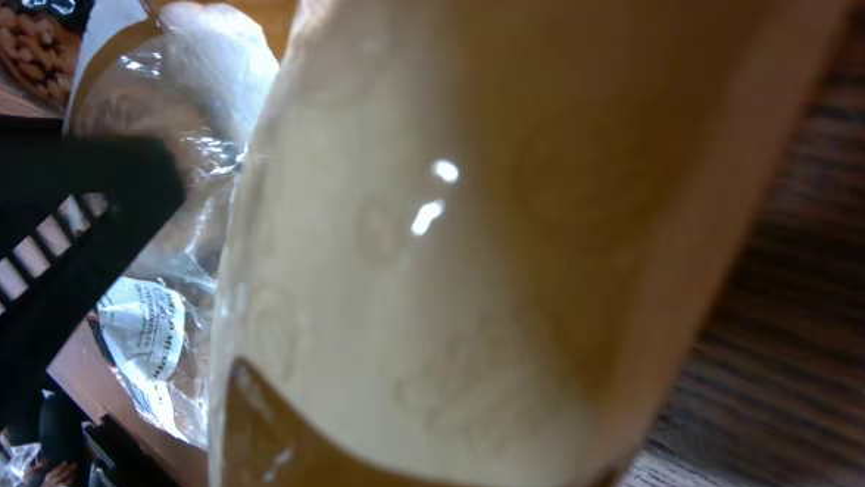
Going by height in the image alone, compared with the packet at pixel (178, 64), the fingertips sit lower.
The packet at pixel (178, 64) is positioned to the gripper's left.
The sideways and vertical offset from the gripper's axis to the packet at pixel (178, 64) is 4.6 centimeters left and 6.8 centimeters up.
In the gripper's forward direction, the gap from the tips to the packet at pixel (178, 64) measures 3.6 centimeters.
